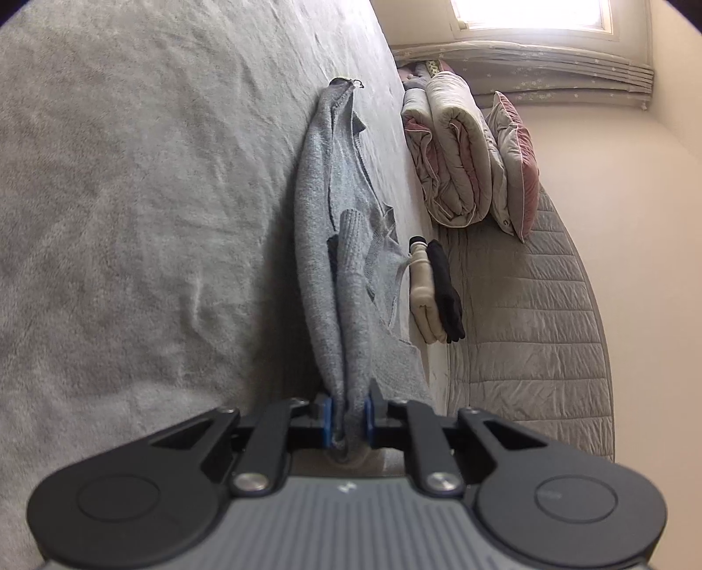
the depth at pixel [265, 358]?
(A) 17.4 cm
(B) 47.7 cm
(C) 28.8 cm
(A)
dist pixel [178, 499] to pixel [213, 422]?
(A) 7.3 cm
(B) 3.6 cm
(B)
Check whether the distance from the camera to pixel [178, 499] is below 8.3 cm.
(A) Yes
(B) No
(A)
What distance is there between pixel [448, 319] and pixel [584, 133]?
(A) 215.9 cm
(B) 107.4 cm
(A)
